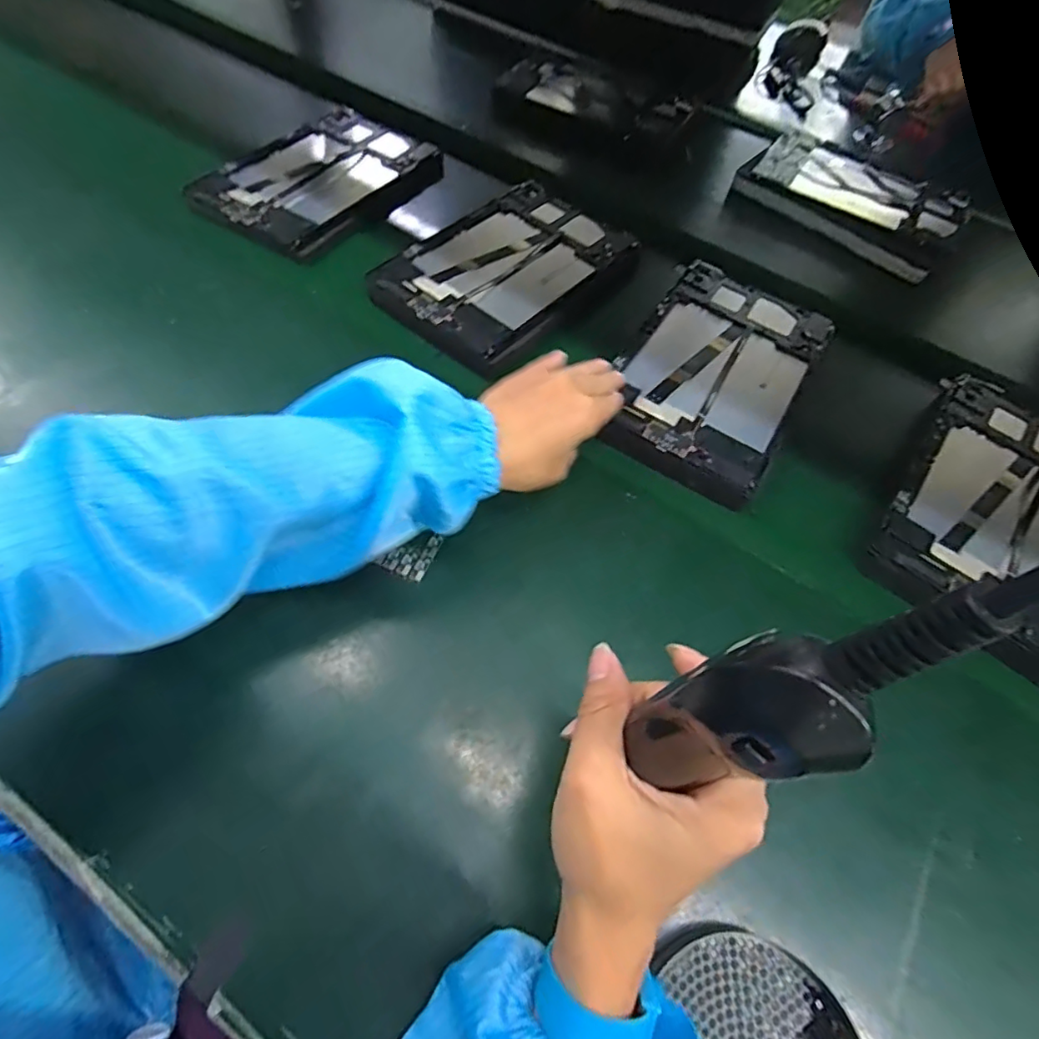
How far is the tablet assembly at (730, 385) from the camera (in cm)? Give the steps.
Edges: (753, 289), (661, 474)
Actual span ≈ 18.1 cm
Apparent span = √((753 − 661)² + (474 − 289)²) = 207 px
Focal length ≈ 550 px
Depth = focal length × actual span ÷ apparent span = 550 × 18.1 ÷ 207 = 48.1 cm
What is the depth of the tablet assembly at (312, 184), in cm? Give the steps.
Edges: (184, 193), (442, 156)
Actual span ≈ 28.6 cm
Apparent span = √((442 − 184)² + (193 − 156)²) = 261 px
Depth = focal length × actual span ÷ apparent span = 550 × 28.6 ÷ 261 = 60.3 cm
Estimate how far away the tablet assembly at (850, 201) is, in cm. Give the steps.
Edges: (749, 161), (949, 249)
Actual span ≈ 26.4 cm
Apparent span = √((949 − 749)² + (249 − 161)²) = 219 px
Depth = focal length × actual span ÷ apparent span = 550 × 26.4 ÷ 219 = 66.3 cm
